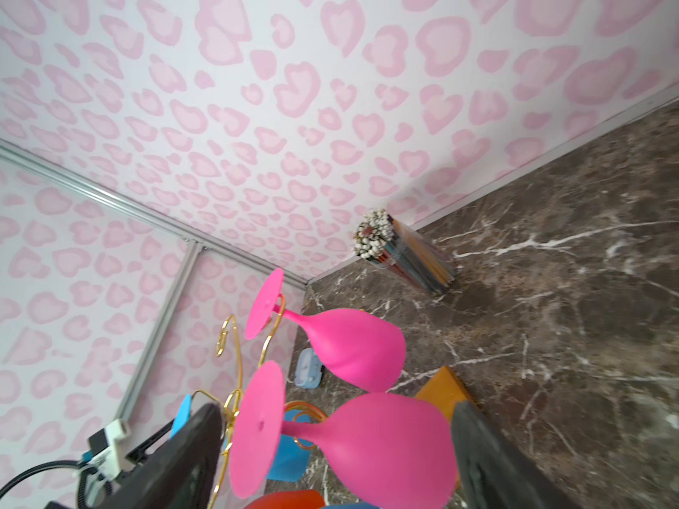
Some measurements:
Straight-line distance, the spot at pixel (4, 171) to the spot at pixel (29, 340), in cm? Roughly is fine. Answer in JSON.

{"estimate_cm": 40}

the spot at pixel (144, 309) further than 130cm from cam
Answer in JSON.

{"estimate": false}

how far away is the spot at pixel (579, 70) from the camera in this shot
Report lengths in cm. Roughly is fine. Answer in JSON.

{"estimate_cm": 39}

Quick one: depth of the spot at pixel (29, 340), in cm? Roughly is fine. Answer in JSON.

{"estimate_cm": 63}

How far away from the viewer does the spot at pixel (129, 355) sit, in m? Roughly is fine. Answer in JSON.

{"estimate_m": 0.73}

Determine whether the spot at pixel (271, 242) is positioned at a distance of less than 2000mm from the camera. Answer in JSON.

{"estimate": true}

